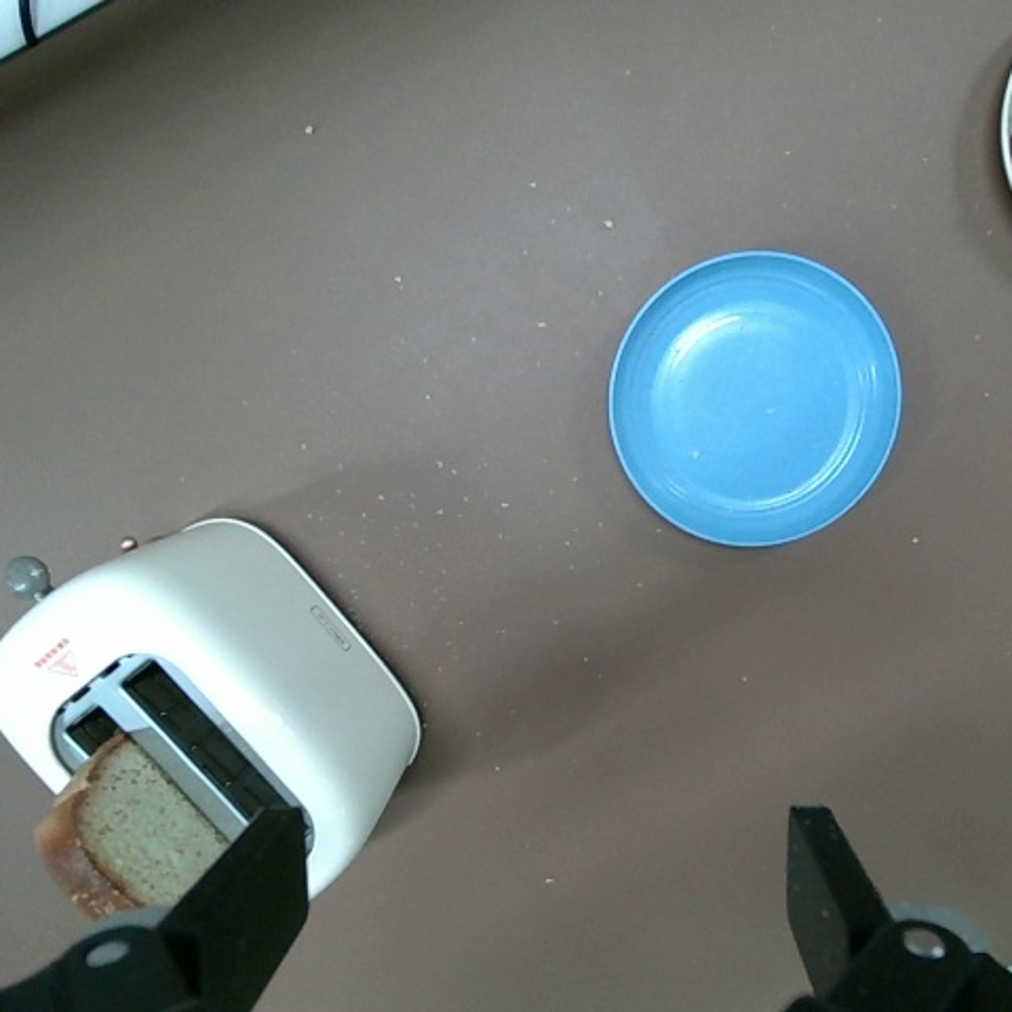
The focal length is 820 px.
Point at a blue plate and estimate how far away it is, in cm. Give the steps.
Location: (755, 370)
Edges: (755, 251), (755, 545)
Size in pixels = 545 - 251 = 294 px
True size ≈ 19.7 cm
Distance = focal length · true size / size in pixels = 820 · 19.7 / 294 = 54.9 cm
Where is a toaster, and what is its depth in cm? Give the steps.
Location: (199, 644)
Edges: (77, 579), (353, 854)
Size in pixels = √((353 - 77)² + (854 - 579)²) = 390 px
True size ≈ 21.2 cm
Distance = focal length · true size / size in pixels = 820 · 21.2 / 390 = 44.6 cm
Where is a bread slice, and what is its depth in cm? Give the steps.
Location: (123, 842)
Edges: (68, 890), (176, 787)
Size in pixels = √((176 - 68)² + (890 - 787)²) = 149 px
True size ≈ 7.3 cm
Distance = focal length · true size / size in pixels = 820 · 7.3 / 149 = 40.2 cm
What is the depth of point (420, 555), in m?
0.589
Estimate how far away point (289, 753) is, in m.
0.445
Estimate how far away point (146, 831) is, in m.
0.414
